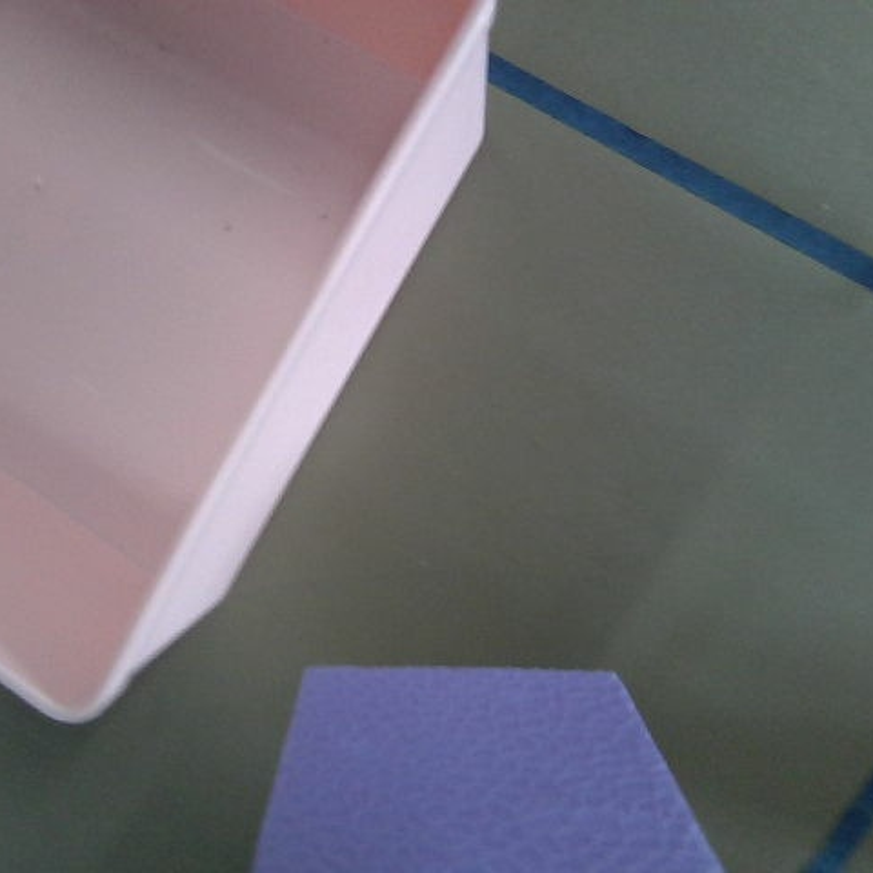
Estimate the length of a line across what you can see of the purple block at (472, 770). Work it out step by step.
True size ≈ 4.1 cm
Edge pixels: (280, 770), (668, 770)
Size in pixels = 668 − 280 = 388 px
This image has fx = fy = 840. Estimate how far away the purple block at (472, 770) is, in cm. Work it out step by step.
Distance from the camera = focal length × true size / size in pixels = 840 × 4.1 / 388 = 8.9 cm
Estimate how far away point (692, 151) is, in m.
0.30
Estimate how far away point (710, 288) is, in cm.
30.4
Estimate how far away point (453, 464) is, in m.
0.32
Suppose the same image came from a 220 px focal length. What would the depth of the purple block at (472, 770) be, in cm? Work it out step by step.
Distance from the camera = focal length × true size / size in pixels = 220 × 4.1 / 388 = 2.3 cm
